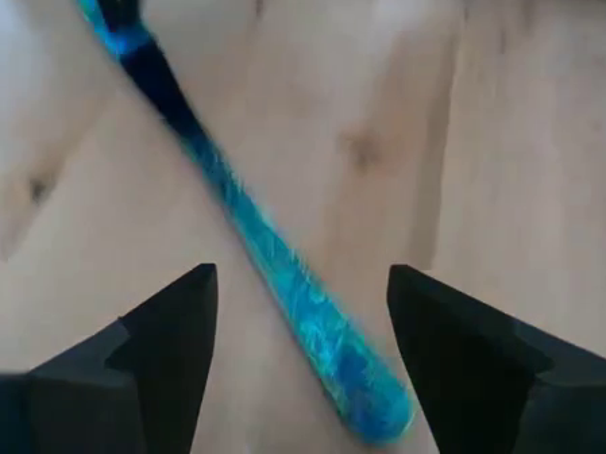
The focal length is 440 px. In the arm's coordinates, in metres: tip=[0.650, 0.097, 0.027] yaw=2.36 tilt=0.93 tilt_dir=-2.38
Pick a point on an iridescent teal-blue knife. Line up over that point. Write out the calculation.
Iridescent teal-blue knife: pixel (281, 272)
Spot straight below the gripper: (295, 324)
Offset right in the image ≈ -0.004 m
Offset up in the image ≈ 0.017 m
Image right, in the arm's axes = (cos(yaw), sin(yaw)) = (cos(2.36), sin(2.36)) = (-0.710, 0.704)
Image up, in the arm's axes = (-sin(yaw), cos(yaw)) = (-0.704, -0.710)
Move = offset right × image right + offset up × image up = -0.004 × (-0.710, 0.704) + 0.017 × (-0.704, -0.710) = (-0.009, -0.015) m
Goal = tip + move = (0.650, 0.097) + (-0.009, -0.015) = (0.641, 0.082) m
Distance to move = √((-0.009)² + (-0.015)²) = 0.017 m
Lined up to begin with (within 0.02 m)? 0.017 < 0.02, so yes
